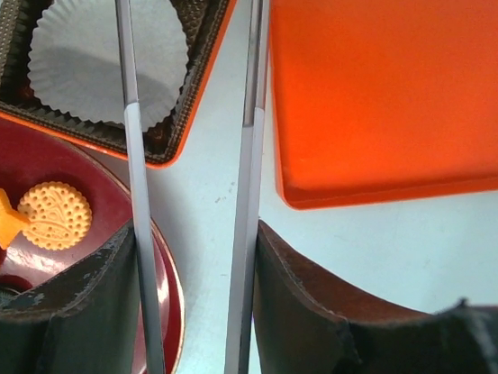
If the camera swivels sideways, in which direction, right or left, is the orange tray located at column 426, row 51 lost before it is ever centred?
Answer: left
To bring the orange tray located at column 426, row 51 to the middle of the view, should the image content be dragged left or right?
Answer: left
